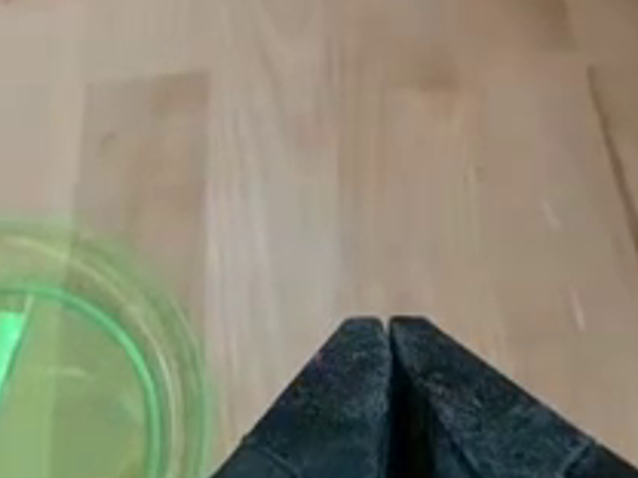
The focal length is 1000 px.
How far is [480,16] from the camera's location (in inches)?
15.08

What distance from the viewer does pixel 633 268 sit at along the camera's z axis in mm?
316

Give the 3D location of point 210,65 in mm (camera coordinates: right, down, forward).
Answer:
(-42, -67, 383)

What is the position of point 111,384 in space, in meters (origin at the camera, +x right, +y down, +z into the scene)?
(-0.065, 0.045, 0.310)

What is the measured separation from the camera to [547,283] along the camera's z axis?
316 millimetres

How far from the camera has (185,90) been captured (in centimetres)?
37.7

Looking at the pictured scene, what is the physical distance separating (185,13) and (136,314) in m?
0.138

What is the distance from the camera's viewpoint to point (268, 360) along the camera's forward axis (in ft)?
1.018

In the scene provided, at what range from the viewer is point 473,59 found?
0.371 metres

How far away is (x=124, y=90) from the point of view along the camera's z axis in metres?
0.380

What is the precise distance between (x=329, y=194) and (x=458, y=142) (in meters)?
0.050

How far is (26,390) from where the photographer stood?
31.3 cm

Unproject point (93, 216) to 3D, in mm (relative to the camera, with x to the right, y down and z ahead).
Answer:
(-79, -8, 348)

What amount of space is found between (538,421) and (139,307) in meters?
0.257

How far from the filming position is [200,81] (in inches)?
14.88

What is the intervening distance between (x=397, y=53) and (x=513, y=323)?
0.121 m

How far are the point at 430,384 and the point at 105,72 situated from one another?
0.321m
